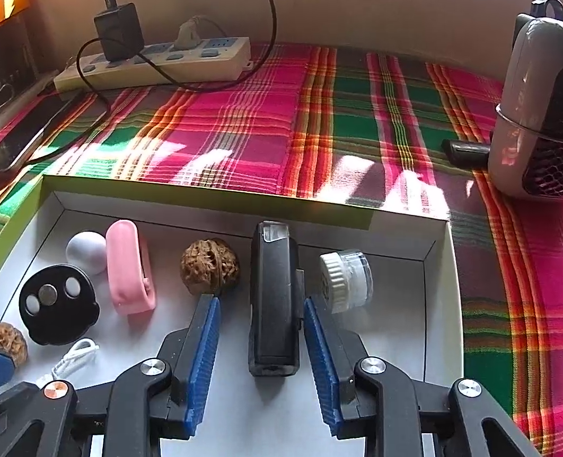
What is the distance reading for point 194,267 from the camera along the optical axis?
5.49 inches

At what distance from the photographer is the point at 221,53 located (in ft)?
0.980

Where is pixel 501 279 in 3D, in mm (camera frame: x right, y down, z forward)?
(131, 30, 159)

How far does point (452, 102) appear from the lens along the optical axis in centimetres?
28.3

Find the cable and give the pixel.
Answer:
(76, 358)

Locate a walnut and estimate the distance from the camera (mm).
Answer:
(209, 266), 141 mm

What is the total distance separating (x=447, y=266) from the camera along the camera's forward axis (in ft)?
0.434

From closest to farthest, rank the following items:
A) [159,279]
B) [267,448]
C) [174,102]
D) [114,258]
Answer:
[267,448] < [114,258] < [159,279] < [174,102]

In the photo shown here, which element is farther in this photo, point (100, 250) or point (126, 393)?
point (100, 250)

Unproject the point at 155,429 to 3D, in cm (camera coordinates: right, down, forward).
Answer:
(-2.9, 4.9, 6.3)

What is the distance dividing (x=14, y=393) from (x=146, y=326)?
75 mm

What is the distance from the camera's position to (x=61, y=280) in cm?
13.7

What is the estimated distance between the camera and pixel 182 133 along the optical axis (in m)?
0.248

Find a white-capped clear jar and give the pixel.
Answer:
[346, 278]

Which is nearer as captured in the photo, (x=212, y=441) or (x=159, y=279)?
(x=212, y=441)

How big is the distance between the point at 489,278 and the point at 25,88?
2.107 ft

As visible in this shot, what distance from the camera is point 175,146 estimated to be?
0.233 metres

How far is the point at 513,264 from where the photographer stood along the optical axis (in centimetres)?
16.4

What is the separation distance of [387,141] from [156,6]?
0.363 meters

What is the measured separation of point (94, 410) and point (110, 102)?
1.085 feet
